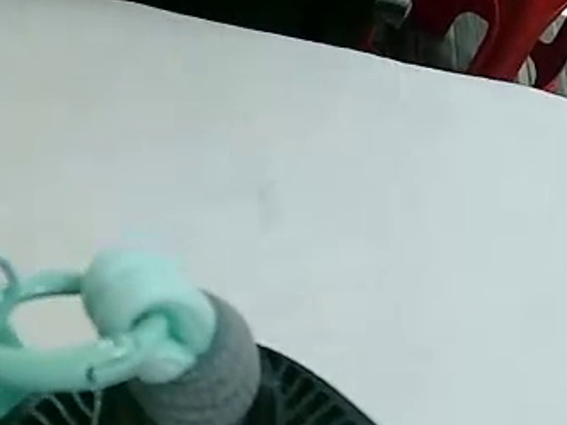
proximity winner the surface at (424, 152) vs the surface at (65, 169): the surface at (65, 169)
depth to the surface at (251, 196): 38.6 cm
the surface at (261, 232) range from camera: 37.6 cm
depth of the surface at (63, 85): 39.5 cm
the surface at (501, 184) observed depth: 43.3 cm
